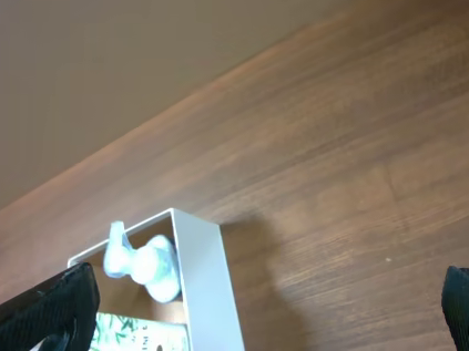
What lateral correction lines the TCP up with the bottle at [144, 262]? Roughly is fine.
Left 15 centimetres
Say whether the container at [205, 284] is left of the gripper.
Yes
Looking at this wrist-camera photo, should the end effector go up or down to be pointed right at the container at [205, 284]?
Down
